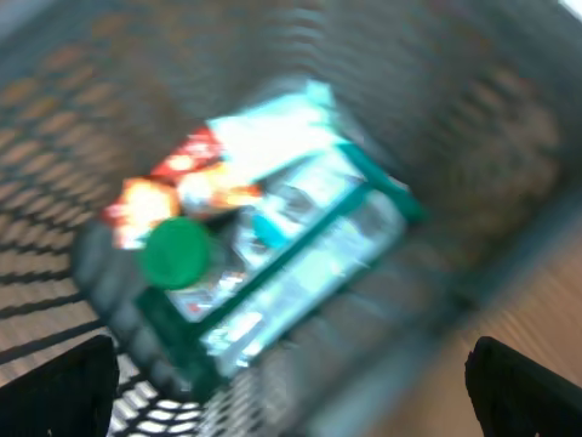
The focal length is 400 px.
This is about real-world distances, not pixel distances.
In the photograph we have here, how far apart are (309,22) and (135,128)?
0.196 metres

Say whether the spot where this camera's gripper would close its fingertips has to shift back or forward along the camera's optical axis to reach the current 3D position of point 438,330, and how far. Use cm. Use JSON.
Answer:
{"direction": "forward", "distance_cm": 10.7}

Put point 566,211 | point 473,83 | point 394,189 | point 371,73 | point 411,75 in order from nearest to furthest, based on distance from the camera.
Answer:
point 566,211, point 473,83, point 411,75, point 371,73, point 394,189

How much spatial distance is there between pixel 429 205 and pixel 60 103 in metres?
0.350

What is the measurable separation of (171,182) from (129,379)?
0.677 ft

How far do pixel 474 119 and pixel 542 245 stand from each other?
0.493 ft

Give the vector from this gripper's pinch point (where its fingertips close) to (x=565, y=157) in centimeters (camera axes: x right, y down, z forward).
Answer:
(17.1, -7.2, 14.7)

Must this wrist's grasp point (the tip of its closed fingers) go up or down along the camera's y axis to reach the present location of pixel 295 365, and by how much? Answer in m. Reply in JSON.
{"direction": "down", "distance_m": 0.113}

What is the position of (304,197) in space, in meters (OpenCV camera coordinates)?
(0.015, -0.023, 0.431)

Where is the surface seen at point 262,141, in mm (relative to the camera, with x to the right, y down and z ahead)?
(-32, -86, 441)

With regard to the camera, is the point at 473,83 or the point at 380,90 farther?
the point at 380,90

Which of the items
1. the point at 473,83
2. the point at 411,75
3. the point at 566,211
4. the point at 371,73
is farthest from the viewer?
the point at 371,73

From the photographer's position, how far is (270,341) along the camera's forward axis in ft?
1.289

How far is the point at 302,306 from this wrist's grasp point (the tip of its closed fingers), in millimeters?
305

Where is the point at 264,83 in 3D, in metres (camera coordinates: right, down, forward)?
(-0.030, -0.154, 0.449)

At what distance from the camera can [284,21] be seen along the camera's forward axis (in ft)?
1.249

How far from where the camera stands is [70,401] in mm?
79

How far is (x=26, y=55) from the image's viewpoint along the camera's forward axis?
24.4 cm

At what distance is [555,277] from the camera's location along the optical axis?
47.3cm

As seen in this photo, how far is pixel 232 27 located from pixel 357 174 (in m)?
0.192

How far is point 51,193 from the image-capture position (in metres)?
0.353

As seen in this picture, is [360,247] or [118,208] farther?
[118,208]

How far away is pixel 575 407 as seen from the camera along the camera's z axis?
0.203 ft

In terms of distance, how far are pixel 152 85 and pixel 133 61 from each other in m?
0.034

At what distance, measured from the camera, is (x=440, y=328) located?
0.661 feet

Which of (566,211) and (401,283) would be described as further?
(401,283)

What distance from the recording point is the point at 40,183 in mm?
334
